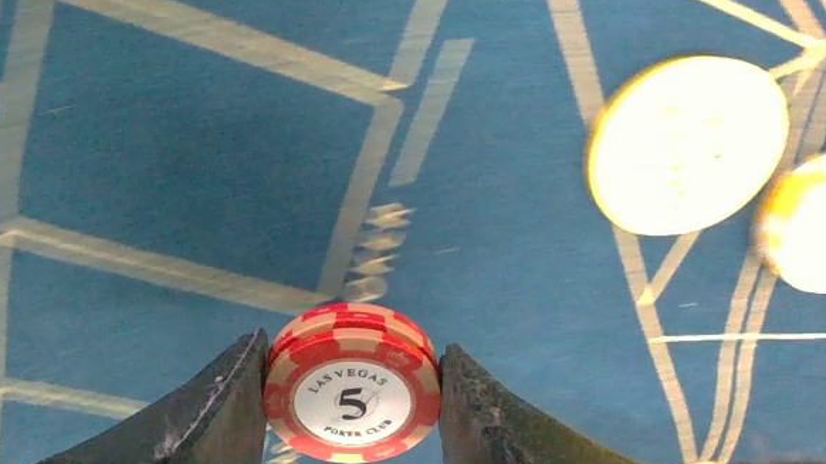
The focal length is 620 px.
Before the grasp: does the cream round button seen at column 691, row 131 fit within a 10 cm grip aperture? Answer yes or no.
yes
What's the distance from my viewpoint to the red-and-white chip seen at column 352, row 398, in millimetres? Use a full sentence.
The z-distance from the camera to the red-and-white chip seen at column 352, row 398 is 137 mm.
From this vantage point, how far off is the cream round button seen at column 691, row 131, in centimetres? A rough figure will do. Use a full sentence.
The z-distance from the camera to the cream round button seen at column 691, row 131 is 17 cm.
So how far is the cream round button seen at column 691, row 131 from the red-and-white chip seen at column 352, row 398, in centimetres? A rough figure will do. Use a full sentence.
The 3D distance between the cream round button seen at column 691, row 131 and the red-and-white chip seen at column 352, row 398 comes to 12 cm.
